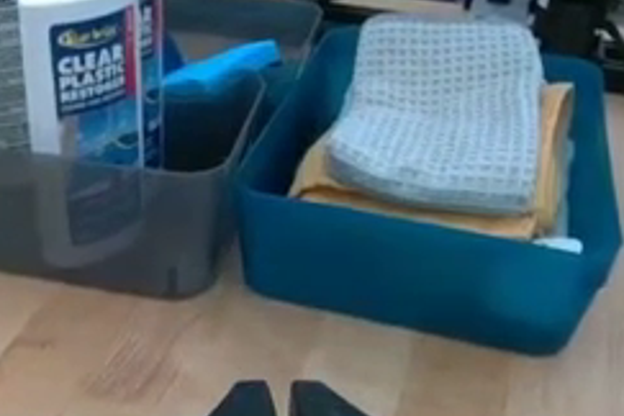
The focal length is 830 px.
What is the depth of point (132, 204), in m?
0.412
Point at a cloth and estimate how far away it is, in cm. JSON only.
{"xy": [430, 142], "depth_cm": 44.8}
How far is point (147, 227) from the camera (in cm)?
41.9
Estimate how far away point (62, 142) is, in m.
0.416
